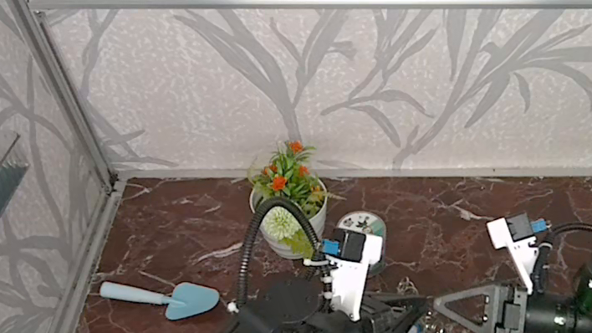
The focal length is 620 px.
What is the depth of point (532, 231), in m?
0.70
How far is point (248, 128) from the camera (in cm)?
120.4
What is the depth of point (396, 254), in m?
1.11
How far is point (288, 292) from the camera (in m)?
0.57
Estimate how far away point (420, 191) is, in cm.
121.6
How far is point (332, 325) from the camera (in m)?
0.57
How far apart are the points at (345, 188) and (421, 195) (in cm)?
15.0
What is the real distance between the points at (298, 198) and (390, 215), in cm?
22.2
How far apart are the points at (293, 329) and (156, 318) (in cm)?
56.0
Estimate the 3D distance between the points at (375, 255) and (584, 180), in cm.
73.7
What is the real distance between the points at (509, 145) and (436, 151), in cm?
14.9
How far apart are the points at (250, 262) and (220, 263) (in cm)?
58.1
